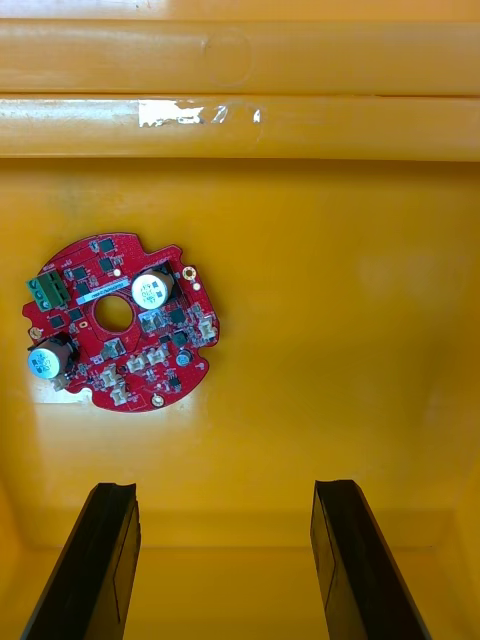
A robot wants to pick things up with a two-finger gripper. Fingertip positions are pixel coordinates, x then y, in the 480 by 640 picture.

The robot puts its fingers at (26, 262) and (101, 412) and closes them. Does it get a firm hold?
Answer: Yes

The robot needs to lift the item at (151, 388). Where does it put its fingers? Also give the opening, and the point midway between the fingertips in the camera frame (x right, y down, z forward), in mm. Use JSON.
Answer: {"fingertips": [[71, 396], [224, 356]], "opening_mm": 89, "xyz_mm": [-45, 36, 209]}

